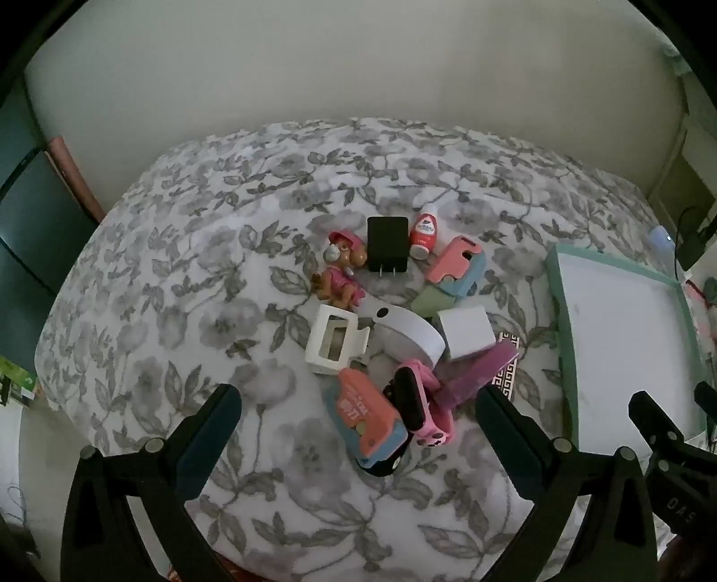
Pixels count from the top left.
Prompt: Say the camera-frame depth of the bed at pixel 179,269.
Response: 30.4 cm

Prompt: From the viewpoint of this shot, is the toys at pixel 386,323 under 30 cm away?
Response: yep

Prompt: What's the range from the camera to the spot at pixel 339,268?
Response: 25.1 cm

